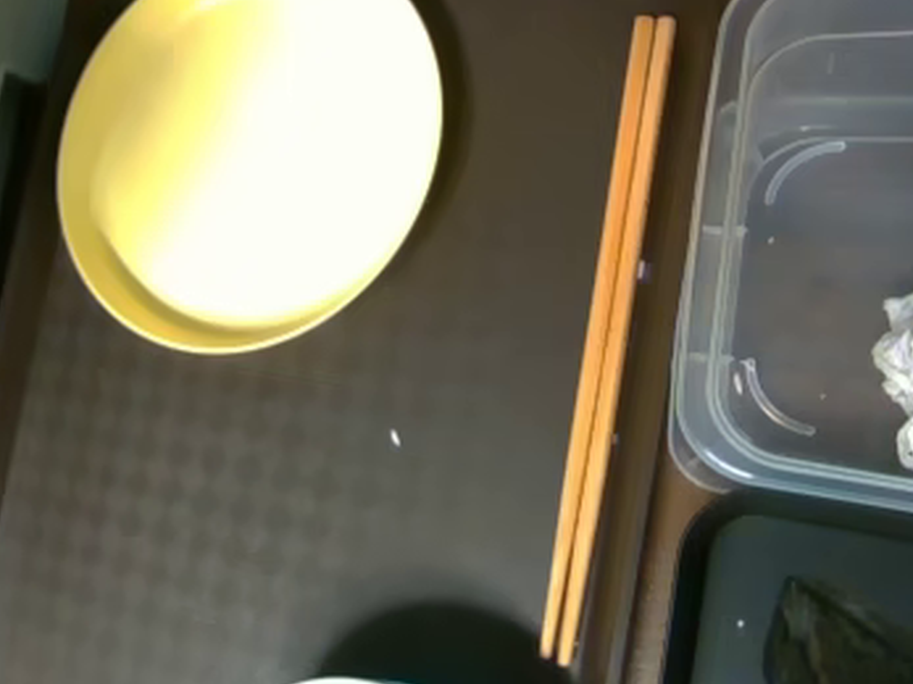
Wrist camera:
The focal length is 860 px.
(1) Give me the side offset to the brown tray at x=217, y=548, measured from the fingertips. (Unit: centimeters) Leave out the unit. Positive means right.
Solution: -5.1
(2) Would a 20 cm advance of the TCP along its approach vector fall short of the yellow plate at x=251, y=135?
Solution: Yes
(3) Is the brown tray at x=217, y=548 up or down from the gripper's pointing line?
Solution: down
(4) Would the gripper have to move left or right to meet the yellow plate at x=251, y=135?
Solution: left
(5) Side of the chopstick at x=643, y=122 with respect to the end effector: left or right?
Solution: right
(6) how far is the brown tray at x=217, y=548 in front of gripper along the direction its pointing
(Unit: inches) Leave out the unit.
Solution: 8.6
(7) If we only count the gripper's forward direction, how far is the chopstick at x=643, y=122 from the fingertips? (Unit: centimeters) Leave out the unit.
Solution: 25.0
